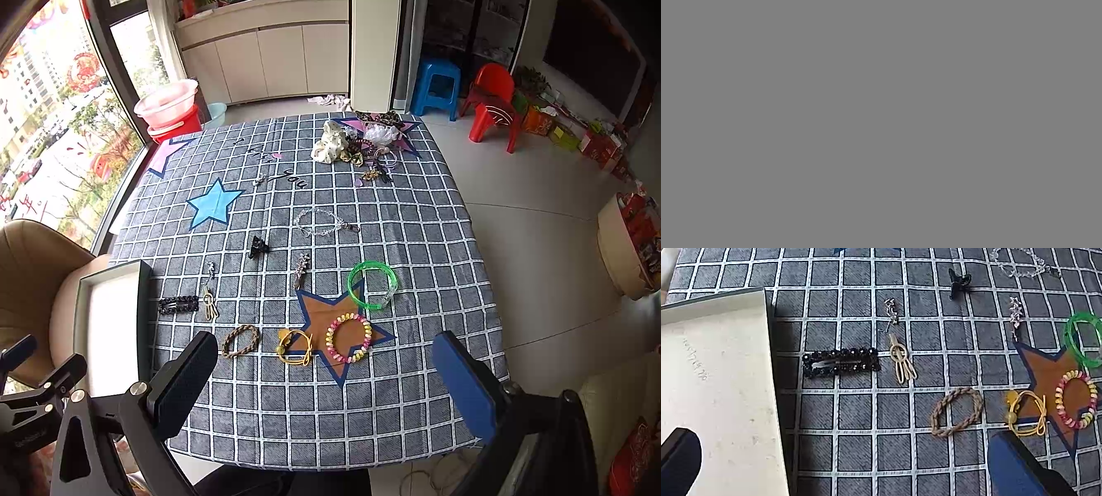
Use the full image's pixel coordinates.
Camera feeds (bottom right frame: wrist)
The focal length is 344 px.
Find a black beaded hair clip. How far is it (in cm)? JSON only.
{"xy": [840, 362], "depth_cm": 36.8}
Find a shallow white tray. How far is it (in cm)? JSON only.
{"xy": [705, 396], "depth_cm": 35.2}
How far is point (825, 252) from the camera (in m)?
0.440
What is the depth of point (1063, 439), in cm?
32.1
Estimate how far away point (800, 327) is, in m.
0.393
